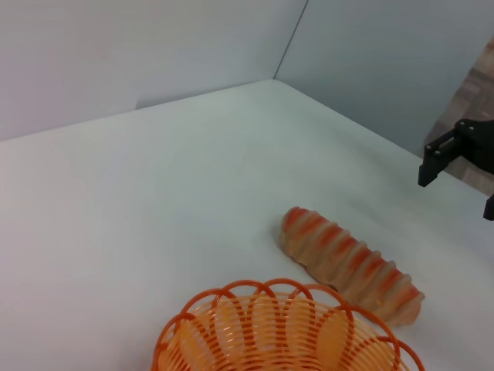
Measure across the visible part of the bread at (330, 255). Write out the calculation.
True size: about 13.2 cm
Edge pixels: (281, 222), (418, 313)
Size in the image = sqrt((418 - 281)^2 + (313 - 222)^2) = 164 px
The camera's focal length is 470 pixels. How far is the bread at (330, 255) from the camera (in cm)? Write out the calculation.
Distance from the camera = focal length * true size / size in the image = 470 * 13.2 / 164 = 37.8 cm
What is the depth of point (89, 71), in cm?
45.1
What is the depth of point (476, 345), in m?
0.413
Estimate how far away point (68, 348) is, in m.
0.274
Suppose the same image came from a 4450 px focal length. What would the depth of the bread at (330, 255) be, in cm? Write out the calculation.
Distance from the camera = focal length * true size / size in the image = 4450 * 13.2 / 164 = 358.2 cm
